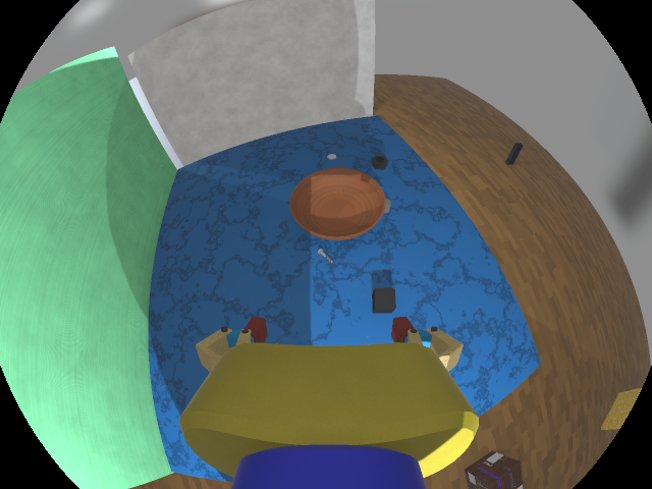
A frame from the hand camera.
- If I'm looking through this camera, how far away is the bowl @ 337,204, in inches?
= 19
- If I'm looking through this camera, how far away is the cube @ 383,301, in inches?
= 13
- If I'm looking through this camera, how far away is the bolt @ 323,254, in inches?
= 16
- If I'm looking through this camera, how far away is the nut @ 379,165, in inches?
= 21
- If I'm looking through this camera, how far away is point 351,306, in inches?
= 14
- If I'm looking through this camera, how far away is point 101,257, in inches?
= 11
